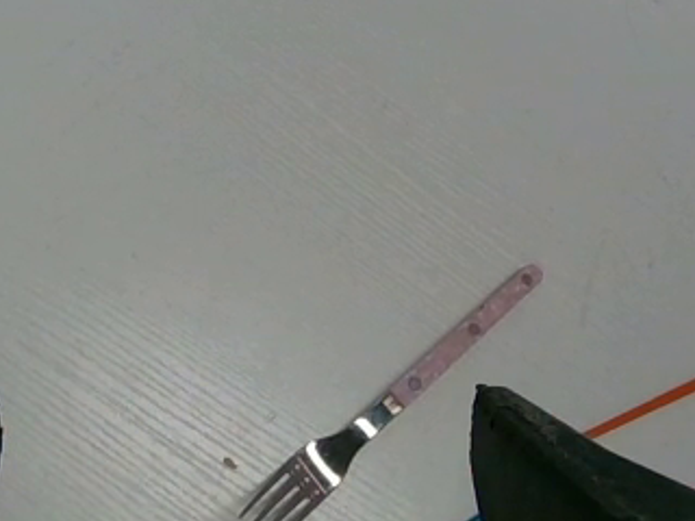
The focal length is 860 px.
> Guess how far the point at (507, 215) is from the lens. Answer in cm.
48.1 centimetres.
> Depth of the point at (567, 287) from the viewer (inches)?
18.9 inches.
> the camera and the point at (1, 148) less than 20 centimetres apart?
No.
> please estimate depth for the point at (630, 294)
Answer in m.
0.493 metres.
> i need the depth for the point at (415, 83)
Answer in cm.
49.1 centimetres.
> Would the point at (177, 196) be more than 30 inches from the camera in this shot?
No.
